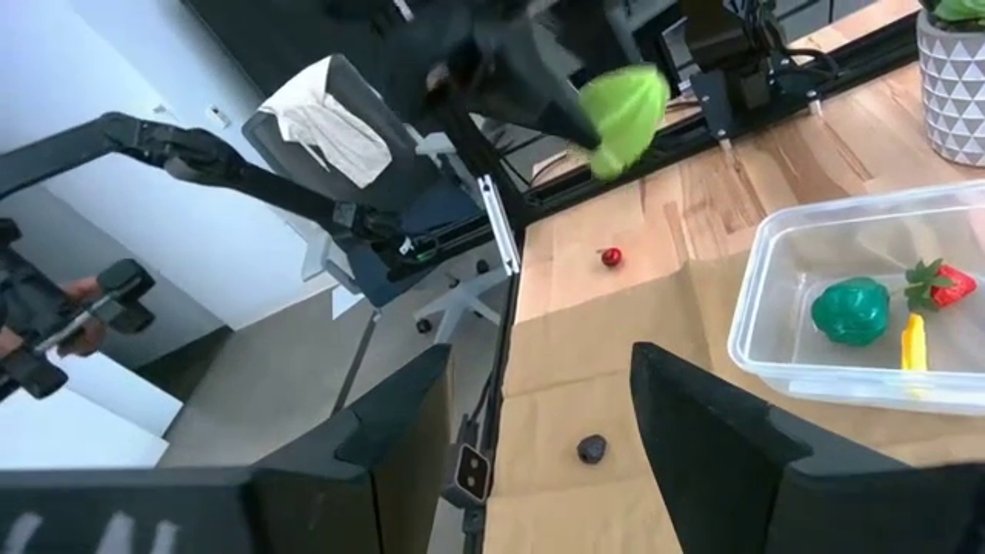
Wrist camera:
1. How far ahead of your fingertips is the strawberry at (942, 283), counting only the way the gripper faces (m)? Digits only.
0.238
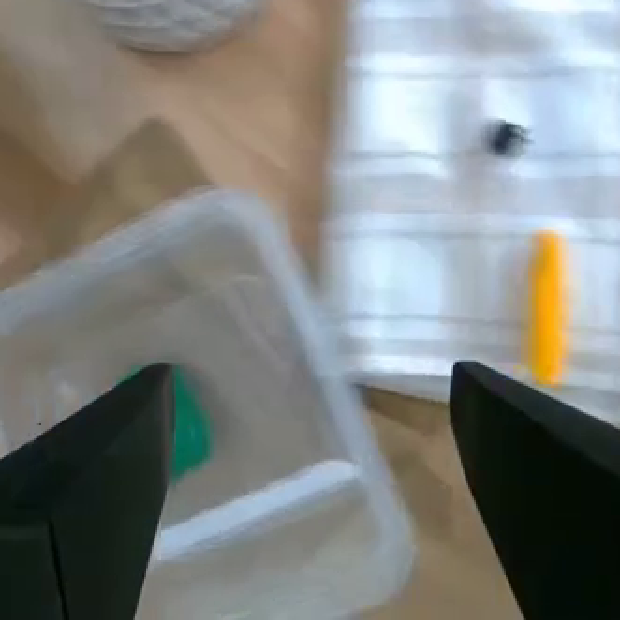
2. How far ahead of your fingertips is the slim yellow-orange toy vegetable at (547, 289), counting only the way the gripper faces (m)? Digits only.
0.147
